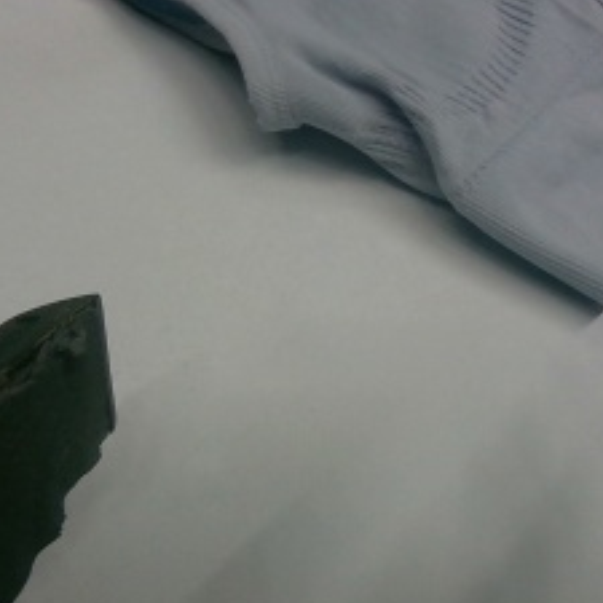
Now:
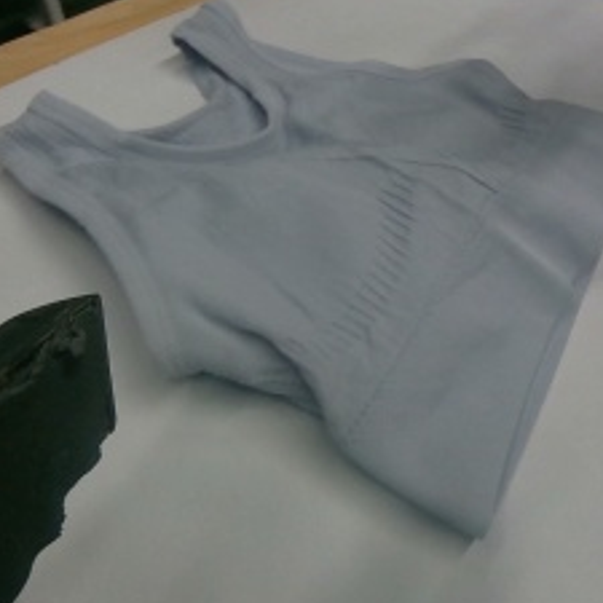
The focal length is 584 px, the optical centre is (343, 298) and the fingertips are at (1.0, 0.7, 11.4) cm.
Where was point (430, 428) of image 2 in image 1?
[552, 200]
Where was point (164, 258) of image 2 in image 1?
[271, 16]
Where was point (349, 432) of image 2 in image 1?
[466, 182]
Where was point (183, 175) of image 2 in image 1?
out of view
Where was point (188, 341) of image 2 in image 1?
[294, 80]
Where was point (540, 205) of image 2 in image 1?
out of view
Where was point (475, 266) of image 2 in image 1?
[597, 81]
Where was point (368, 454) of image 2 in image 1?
[486, 204]
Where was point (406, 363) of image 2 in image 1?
[525, 141]
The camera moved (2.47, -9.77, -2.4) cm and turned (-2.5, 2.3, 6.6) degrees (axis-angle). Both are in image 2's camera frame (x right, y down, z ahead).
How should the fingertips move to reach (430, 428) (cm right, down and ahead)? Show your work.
Match in image 1: (552, 200)
Lens distortion: small
Without the rotation = (552, 200) rotated by (2.5, -2.3, -6.6) degrees = (514, 153)
Disparity in y = 153 − 428 = -275 px
Pixels from centre = 153 − 298 = -145 px
Depth = (focal length × move down − pixels from centre × move ahead) ÷ disparity = (584 × (-9.77) − (-145) × (-2.4)) ÷ (-275) = (-5705.68 − 348) ÷ (-275) = -6053.68 ÷ (-275) = 22.0 cm
Right of the camera = (x − centre x) × depth ÷ focal length = (430 − 343) × 22.0 ÷ 584 = 3.3 cm
Down from the camera = (y − centre y) × depth ÷ focal length = (428 − 298) × 22.0 ÷ 584 = 4.9 cm
Offset = (right, down, depth) − fingertips = (3.3, 4.9, 22.0) − (1.0, 0.7, 11.4) = (2.3, 4.2, 10.6) cm
Would closing now pinch that exact spot? no
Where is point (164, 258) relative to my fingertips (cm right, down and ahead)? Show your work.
Match in image 1: (271, 16)
Lens distortion: small
Without the rotation = (271, 16) rotated by (2.5, -2.3, -6.6) degrees = (211, -6)
Disparity in y = -6 − 258 = -264 px
Pixels from centre = -6 − 298 = -304 px
Depth = (focal length × move down − pixels from centre × move ahead) ÷ disparity = (584 × (-9.77) − (-304) × (-2.4)) ÷ (-264) = (-5705.68 − 729.6) ÷ (-264) = -6435.28 ÷ (-264) = 24.4 cm
Right of the camera = (x − centre x) × depth ÷ focal length = (164 − 343) × 24.4 ÷ 584 = -7.5 cm
Down from the camera = (y − centre y) × depth ÷ focal length = (258 − 298) × 24.4 ÷ 584 = -1.7 cm
Offset = (right, down, depth) − fingertips = (-7.5, -1.7, 24.4) − (1.0, 0.7, 11.4) = (-8.5, -2.4, 13.0) cm
Would closing now pinch that exact spot? no
